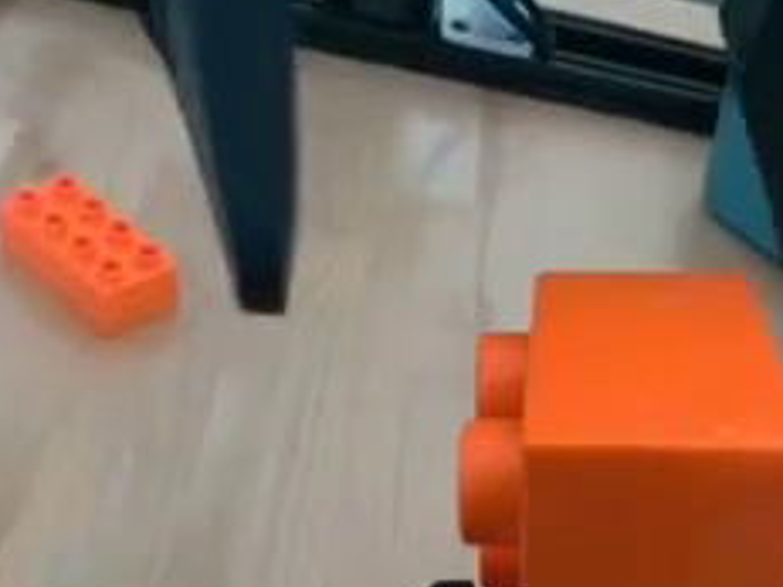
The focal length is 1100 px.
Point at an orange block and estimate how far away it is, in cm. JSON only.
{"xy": [72, 242], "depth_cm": 38.3}
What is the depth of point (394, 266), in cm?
44.7
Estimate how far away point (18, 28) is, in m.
0.512
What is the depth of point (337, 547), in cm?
33.9
